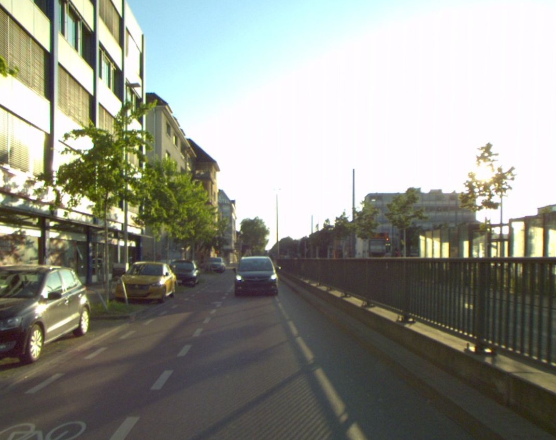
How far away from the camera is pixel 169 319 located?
1285 centimetres

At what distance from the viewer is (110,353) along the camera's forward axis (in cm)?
835

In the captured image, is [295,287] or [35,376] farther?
[295,287]

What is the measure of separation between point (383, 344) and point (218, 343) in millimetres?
3233

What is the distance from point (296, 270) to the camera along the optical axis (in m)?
27.4

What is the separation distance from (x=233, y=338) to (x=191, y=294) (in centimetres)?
1275

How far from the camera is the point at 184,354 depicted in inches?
316

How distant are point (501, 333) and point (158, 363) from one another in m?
5.09

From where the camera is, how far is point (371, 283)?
956 centimetres

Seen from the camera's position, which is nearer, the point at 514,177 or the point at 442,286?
the point at 442,286

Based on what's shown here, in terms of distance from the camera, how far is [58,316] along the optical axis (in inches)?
305

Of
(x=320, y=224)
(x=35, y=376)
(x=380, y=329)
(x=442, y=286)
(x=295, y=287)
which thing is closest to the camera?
(x=442, y=286)

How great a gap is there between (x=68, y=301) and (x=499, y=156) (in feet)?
55.6

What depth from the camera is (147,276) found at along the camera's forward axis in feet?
56.1

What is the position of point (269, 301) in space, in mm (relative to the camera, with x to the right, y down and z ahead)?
(-385, 2958, 16649)

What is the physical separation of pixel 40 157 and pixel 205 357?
1465cm

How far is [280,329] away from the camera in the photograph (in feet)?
35.3

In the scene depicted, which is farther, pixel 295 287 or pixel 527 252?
pixel 295 287

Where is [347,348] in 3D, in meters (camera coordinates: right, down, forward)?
(1.20, 2.29, 8.24)

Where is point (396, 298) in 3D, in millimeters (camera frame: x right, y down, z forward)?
(1925, 1320, 7838)

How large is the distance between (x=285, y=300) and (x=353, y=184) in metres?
29.7

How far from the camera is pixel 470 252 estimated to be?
23.8 meters

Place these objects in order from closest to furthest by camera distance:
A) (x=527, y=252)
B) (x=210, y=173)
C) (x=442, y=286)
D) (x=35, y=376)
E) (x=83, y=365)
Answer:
(x=442, y=286)
(x=35, y=376)
(x=83, y=365)
(x=527, y=252)
(x=210, y=173)
